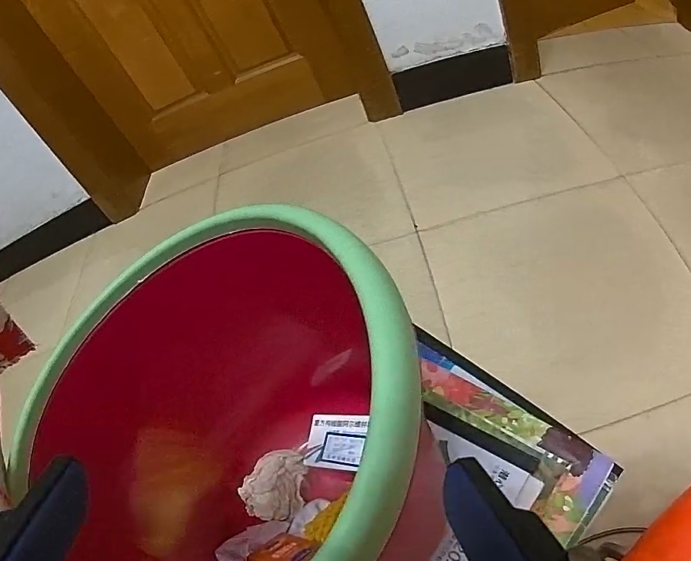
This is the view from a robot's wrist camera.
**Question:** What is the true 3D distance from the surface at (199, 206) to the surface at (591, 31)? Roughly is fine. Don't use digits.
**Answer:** one thousand four hundred seventy-three millimetres

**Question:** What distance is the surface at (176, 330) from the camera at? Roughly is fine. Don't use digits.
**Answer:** three hundred twenty millimetres

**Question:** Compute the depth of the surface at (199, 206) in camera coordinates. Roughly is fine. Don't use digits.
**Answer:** one thousand three hundred nineteen millimetres

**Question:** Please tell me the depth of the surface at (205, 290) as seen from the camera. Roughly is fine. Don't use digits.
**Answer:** three hundred ten millimetres

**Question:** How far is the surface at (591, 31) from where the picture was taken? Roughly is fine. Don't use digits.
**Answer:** one thousand three hundred forty-six millimetres

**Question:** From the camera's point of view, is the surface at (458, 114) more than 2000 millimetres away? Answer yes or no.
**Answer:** no

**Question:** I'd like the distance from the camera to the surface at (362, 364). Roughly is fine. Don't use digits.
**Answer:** three hundred seventy-three millimetres

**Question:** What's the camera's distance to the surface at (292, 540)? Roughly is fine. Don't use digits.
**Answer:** three hundred twenty-eight millimetres

